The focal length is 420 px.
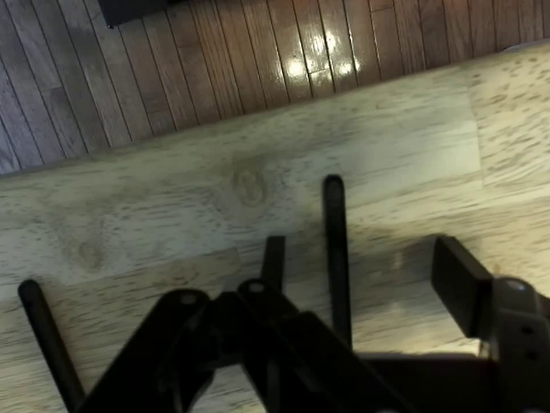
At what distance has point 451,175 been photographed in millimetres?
159

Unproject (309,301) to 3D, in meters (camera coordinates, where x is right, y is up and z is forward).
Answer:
(0.014, -0.039, 0.173)

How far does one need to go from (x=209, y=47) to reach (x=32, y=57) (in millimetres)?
421

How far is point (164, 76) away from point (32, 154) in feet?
1.29

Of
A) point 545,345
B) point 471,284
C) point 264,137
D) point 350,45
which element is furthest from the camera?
point 350,45

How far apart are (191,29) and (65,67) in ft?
1.04

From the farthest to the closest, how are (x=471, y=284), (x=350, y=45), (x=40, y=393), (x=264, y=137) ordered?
(x=350, y=45) → (x=40, y=393) → (x=264, y=137) → (x=471, y=284)

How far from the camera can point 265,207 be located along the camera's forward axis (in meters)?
0.16

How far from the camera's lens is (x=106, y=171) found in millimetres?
158

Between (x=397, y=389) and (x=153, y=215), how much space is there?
110mm

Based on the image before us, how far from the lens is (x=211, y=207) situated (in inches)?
6.35

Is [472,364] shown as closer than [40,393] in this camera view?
Yes

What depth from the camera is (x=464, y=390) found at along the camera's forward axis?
0.09 metres

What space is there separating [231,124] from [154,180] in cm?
3.6

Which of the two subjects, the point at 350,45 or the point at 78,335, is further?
the point at 350,45

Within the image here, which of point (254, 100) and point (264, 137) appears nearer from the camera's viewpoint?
point (264, 137)

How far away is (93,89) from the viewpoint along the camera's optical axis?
1.04m

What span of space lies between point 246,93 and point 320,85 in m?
0.18

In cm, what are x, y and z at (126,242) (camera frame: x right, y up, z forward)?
(-5.7, -1.4, 16.4)

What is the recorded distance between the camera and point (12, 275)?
16.7 cm

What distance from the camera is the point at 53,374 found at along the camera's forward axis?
0.17 m

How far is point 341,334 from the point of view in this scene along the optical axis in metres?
0.18

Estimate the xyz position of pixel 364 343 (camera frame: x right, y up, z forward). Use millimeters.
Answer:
(38, -59, 179)
